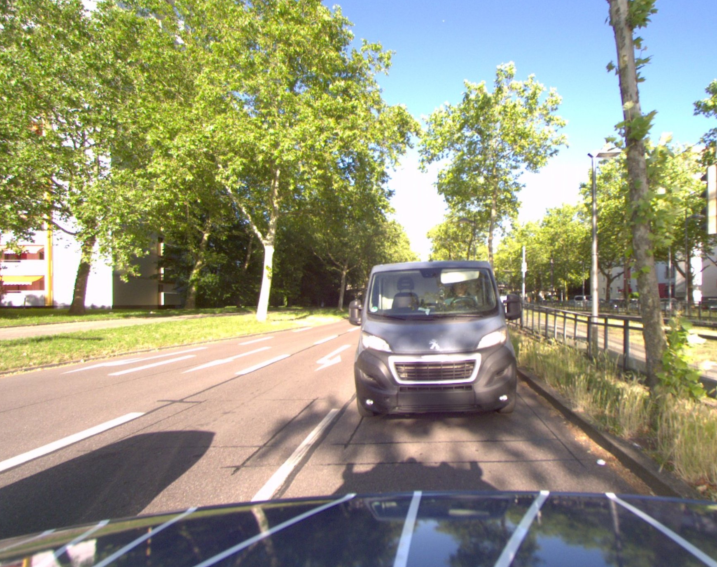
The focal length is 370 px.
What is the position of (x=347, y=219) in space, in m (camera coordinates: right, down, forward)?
(-0.57, -4.80, 29.15)

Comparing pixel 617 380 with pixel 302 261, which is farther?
pixel 302 261

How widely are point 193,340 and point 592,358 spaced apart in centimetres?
1482

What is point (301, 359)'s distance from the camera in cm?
1148

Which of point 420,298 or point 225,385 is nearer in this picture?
point 420,298

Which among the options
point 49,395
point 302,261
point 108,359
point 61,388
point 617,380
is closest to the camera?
point 617,380

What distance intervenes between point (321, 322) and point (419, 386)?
986 inches

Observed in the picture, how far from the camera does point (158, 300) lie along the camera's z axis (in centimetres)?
4584

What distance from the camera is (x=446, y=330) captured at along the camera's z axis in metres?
4.59

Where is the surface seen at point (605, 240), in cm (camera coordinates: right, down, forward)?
(2195, -391, 3039)

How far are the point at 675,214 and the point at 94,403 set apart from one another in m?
9.55

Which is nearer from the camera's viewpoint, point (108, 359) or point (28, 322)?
point (108, 359)

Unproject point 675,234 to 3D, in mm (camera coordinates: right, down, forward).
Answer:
(3609, -567, 3773)

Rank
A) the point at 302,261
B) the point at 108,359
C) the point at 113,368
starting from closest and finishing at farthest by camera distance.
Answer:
the point at 113,368 < the point at 108,359 < the point at 302,261

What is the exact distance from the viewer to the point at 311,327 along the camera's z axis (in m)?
25.0

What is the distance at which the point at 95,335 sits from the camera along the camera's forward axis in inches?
611

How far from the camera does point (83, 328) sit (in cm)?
1791

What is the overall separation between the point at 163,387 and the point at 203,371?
1.66 meters

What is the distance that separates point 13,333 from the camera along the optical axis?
643 inches

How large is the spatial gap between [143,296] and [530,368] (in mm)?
44430

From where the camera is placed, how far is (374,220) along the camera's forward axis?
2686 centimetres

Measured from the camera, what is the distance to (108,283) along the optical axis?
128 ft

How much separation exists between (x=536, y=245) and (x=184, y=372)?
155ft
